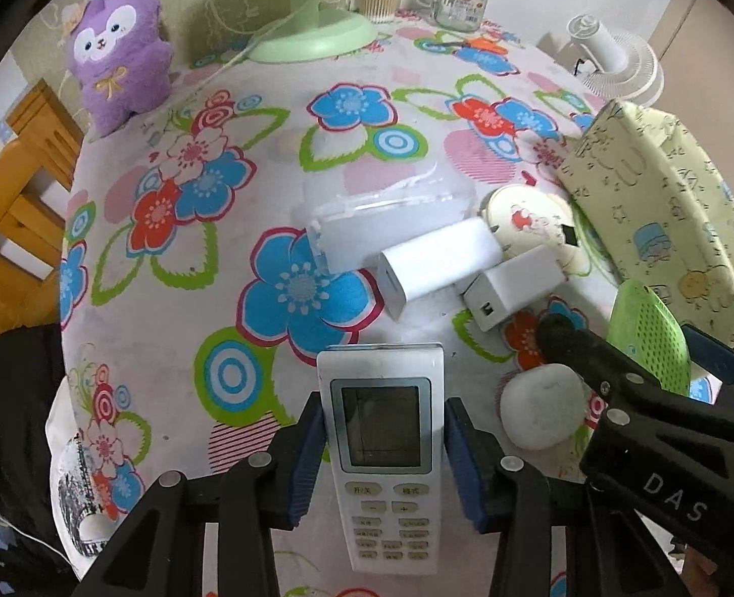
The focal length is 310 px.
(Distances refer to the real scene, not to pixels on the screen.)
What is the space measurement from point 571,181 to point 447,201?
14.6 centimetres

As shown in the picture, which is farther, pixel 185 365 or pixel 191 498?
pixel 185 365

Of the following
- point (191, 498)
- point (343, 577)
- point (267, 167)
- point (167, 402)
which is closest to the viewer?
point (191, 498)

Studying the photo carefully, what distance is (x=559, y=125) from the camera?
252 mm

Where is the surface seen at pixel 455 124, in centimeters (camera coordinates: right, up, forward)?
(7.6, 15.6, 23.7)

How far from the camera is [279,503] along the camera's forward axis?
6.1 cm

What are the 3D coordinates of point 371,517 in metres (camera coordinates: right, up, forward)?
(0.001, -0.086, 0.100)

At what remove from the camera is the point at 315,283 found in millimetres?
183

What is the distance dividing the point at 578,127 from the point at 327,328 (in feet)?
1.15

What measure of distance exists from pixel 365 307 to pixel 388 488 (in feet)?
0.34

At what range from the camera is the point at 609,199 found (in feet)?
0.56

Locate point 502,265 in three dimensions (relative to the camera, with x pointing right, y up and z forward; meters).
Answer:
(0.069, 0.018, 0.148)

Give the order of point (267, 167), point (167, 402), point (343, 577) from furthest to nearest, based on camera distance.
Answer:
point (267, 167) → point (167, 402) → point (343, 577)

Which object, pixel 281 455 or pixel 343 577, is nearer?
pixel 281 455

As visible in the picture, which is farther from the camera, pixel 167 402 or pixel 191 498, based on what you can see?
pixel 167 402

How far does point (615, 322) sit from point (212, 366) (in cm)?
21.5

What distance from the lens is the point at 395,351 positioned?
10.4cm

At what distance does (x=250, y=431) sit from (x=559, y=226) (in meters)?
0.25

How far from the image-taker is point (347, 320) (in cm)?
17.6

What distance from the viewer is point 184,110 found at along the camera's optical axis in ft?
0.84

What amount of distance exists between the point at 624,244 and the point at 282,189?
0.26 m

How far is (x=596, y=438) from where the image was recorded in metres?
0.06

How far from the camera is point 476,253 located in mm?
141
